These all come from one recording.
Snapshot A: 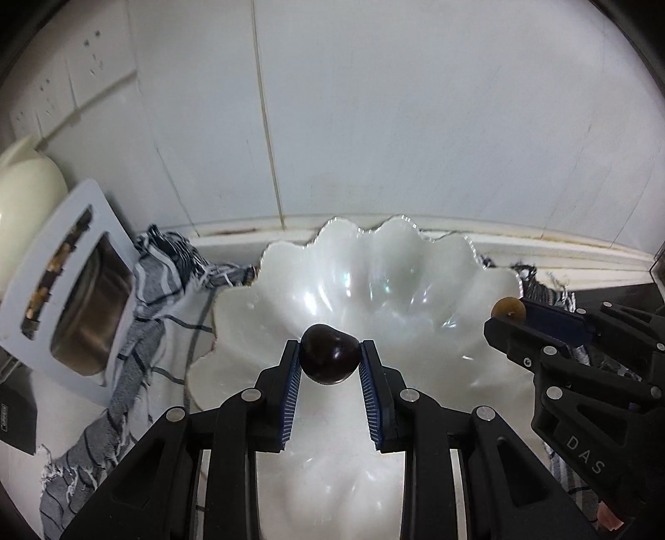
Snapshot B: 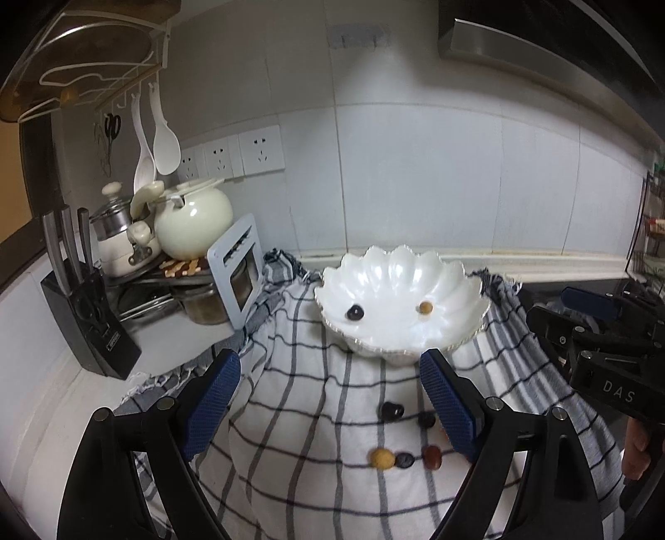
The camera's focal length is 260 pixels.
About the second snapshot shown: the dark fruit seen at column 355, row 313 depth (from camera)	16.6 inches.
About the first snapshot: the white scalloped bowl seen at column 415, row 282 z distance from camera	9.6 inches.
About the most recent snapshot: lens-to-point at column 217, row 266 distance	13.9 inches.
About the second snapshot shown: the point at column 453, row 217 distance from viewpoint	18.9 inches.
